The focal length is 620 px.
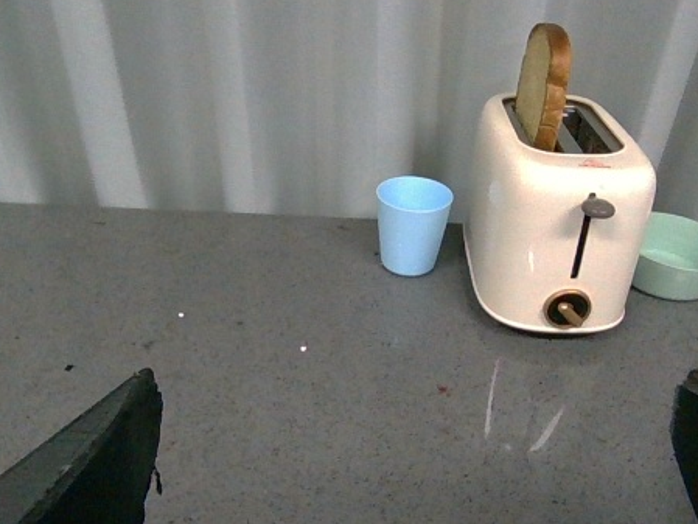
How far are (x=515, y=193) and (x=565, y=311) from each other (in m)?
0.115

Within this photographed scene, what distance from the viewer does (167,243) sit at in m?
0.703

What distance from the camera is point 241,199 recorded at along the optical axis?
74.9 cm

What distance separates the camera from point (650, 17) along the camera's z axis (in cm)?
62.2

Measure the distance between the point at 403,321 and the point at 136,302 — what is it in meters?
0.257

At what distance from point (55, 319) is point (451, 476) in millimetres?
384

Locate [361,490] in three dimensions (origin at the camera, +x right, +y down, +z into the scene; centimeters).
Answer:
(0.8, 15.4, 41.6)

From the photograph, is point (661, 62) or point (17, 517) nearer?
point (17, 517)

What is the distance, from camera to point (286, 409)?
0.481 m

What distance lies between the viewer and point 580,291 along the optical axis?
521 millimetres

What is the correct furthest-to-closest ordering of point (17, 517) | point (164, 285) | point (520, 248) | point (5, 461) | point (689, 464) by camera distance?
point (164, 285), point (520, 248), point (5, 461), point (689, 464), point (17, 517)

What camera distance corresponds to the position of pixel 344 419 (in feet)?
1.549

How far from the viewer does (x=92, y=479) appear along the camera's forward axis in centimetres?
7.7

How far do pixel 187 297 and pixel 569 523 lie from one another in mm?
391

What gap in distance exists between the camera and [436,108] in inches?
27.43

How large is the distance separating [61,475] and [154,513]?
1.197 ft

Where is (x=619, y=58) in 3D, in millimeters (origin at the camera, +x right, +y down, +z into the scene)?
(289, -217, 654)

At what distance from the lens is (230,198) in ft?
2.468

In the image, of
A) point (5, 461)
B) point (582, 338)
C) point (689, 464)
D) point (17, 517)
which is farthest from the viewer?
point (582, 338)

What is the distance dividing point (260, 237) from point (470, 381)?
0.319 m

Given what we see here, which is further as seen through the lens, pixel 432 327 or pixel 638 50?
pixel 638 50

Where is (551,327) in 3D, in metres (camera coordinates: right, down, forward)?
(0.179, 0.058, 0.547)
